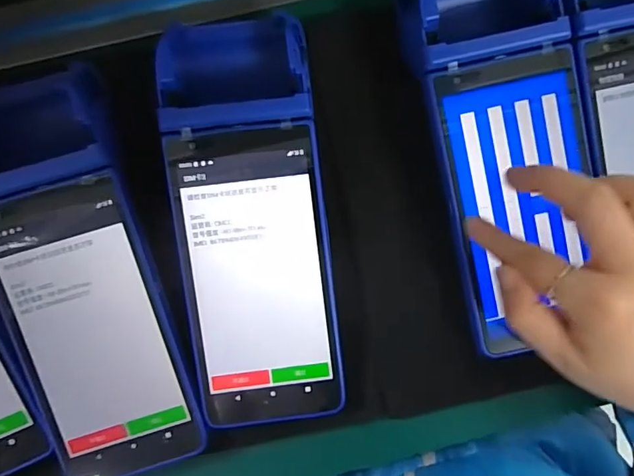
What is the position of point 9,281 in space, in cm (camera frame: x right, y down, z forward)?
(-15.8, 2.3, 25.1)

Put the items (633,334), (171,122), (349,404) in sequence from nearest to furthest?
(633,334)
(171,122)
(349,404)

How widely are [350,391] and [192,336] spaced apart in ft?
0.319

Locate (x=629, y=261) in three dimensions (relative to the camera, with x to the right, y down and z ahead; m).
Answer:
(0.136, 0.010, 0.202)

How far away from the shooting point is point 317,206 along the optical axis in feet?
0.833

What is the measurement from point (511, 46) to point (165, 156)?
190 millimetres

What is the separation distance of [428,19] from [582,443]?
1.069ft

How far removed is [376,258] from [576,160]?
0.410ft

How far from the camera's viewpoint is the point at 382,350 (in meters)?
0.287

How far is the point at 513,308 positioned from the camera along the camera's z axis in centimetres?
22.8

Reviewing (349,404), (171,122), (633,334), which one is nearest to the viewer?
(633,334)

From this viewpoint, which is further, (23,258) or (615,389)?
(23,258)

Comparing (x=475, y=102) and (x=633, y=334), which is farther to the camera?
(x=475, y=102)

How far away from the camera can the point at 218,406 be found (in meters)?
0.265

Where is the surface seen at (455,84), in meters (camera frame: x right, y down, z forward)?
(0.074, -0.082, 0.251)

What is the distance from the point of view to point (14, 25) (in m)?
0.349

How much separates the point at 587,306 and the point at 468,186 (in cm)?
8.5

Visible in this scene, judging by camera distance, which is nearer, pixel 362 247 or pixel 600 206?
pixel 600 206

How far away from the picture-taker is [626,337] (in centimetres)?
20.3

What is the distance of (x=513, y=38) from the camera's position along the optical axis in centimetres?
24.5

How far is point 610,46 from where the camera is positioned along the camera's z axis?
0.251m

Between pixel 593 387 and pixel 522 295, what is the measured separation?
0.055 m

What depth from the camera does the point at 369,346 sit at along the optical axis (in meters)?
0.287
